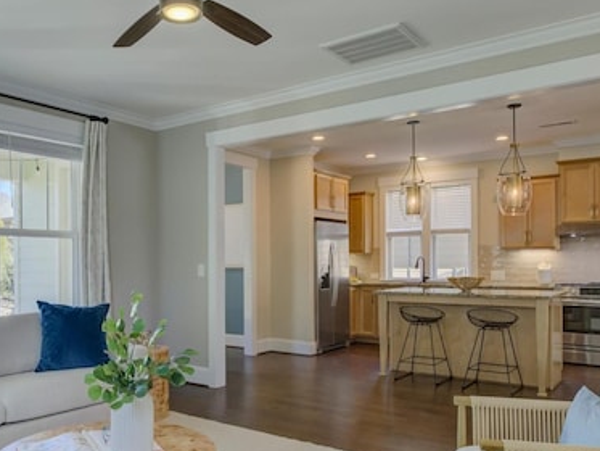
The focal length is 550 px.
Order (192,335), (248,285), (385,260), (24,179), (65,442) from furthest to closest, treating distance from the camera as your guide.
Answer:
1. (385,260)
2. (248,285)
3. (192,335)
4. (24,179)
5. (65,442)

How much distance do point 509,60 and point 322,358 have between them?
4.29m

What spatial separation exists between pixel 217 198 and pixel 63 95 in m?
1.76

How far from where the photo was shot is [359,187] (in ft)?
30.0

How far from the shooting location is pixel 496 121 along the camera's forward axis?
20.7 feet

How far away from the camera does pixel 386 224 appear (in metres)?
8.95

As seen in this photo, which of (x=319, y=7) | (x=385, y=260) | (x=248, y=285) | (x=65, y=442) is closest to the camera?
(x=65, y=442)

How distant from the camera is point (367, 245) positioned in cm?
898

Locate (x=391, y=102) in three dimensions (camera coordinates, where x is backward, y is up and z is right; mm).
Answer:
(-4532, 968, 701)

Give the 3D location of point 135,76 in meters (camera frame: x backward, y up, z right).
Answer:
(-4.47, 1.24, -1.37)

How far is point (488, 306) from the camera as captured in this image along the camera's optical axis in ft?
19.1

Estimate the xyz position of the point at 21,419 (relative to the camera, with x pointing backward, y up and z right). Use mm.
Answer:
(-3102, -1190, -1707)

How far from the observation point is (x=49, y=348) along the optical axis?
3614 millimetres

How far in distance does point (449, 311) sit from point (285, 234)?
254 cm

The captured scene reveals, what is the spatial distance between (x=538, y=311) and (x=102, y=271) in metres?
4.12

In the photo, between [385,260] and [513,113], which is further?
[385,260]

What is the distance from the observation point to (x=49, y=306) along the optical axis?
376cm

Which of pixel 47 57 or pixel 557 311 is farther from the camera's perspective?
pixel 557 311

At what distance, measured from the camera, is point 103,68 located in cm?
427

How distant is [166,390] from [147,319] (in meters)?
1.73

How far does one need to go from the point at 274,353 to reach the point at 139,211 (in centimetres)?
290

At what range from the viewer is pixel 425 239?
28.3 feet

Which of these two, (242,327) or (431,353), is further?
(242,327)
